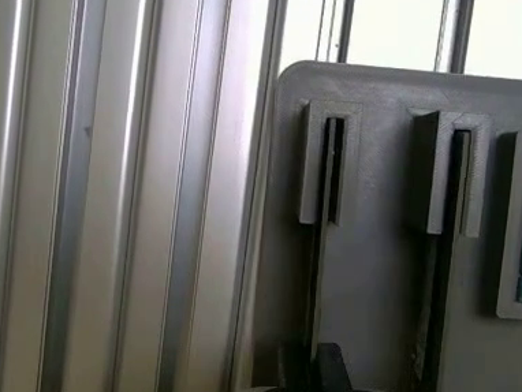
the ram @ (x=316, y=281) / the flat grey plastic fixture tray @ (x=376, y=324) distance (centimetres)	3
the flat grey plastic fixture tray @ (x=376, y=324) distance from lens (centimetres)	17
the ram @ (x=316, y=281) observed depth (centimetres)	15
farther one between point (x=118, y=146) and point (x=447, y=193)	point (x=118, y=146)
distance point (x=90, y=298) to point (x=447, y=193) (centimetres)	12
camera range to point (x=387, y=188) (centimetres)	17
